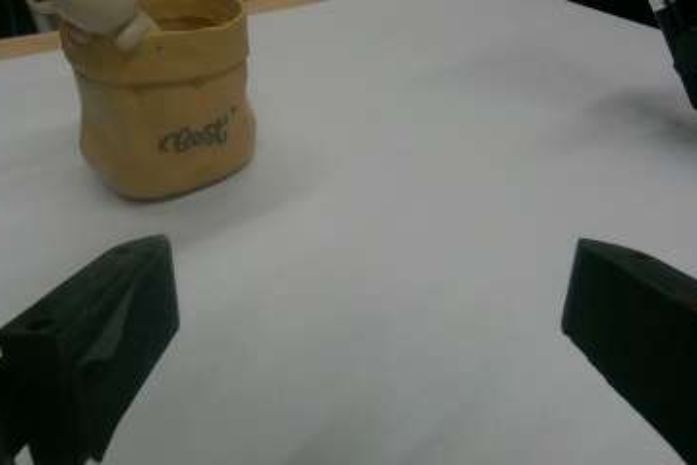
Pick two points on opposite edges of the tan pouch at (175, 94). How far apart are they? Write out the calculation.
Real size ≈ 7.1 cm
Edges: (82, 110), (244, 83)
Size in the image = √((244 − 82)² + (110 − 83)²) = 164 px
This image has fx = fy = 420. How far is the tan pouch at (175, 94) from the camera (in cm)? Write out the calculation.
Distance from the camera = focal length × real size ÷ size in the image = 420 × 7.1 ÷ 164 = 18.2 cm
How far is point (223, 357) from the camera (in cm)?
15.0
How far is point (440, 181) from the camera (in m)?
0.235
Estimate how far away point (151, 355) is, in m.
0.079
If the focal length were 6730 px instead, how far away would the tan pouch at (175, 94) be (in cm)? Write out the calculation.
Distance from the camera = focal length × real size ÷ size in the image = 6730 × 7.1 ÷ 164 = 291.4 cm
